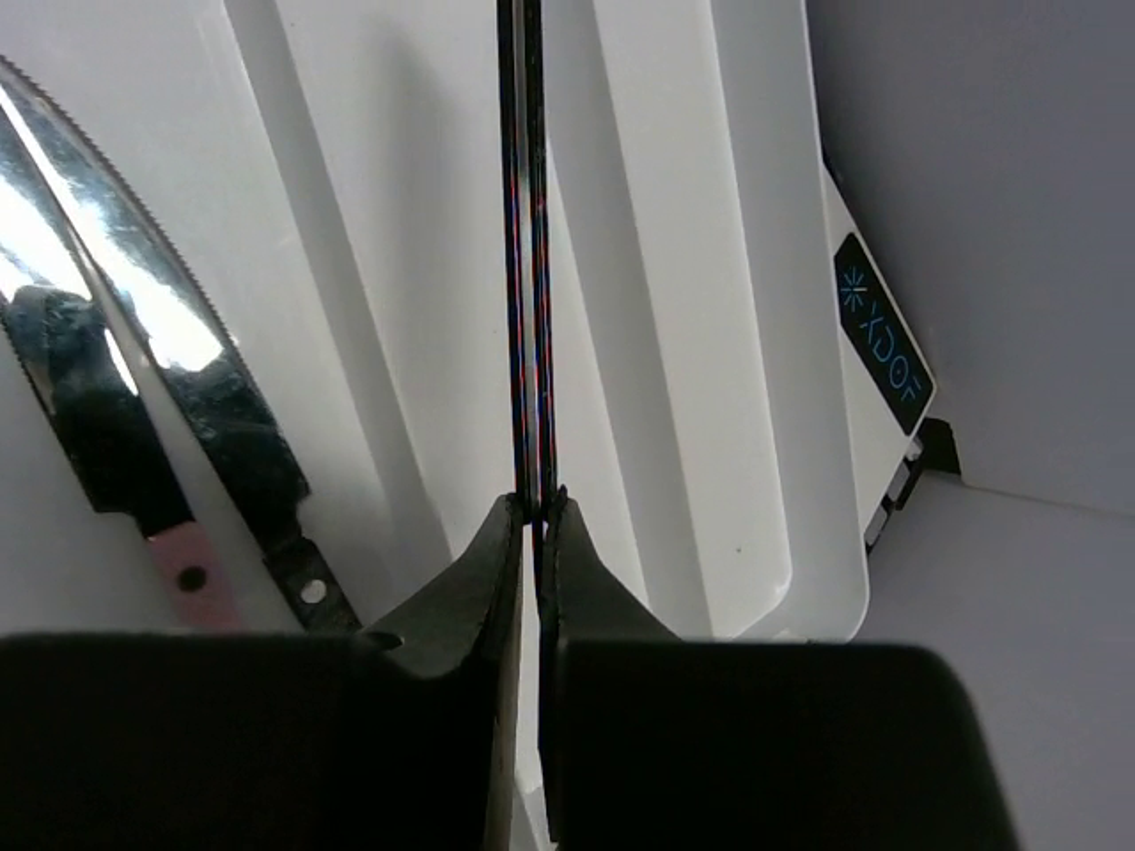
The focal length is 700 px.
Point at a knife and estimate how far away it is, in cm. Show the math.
Pixel: (144, 275)
Edges: (150, 361), (218, 319)
Span in the image = √((218 − 150)² + (361 − 319)²) = 80 px
Physical span ≈ 1.7 cm
Depth = focal length × physical span / span in the image = 700 × 1.7 / 80 = 14.9 cm
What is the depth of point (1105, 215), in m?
0.243
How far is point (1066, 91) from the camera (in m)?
0.223
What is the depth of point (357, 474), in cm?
18.4
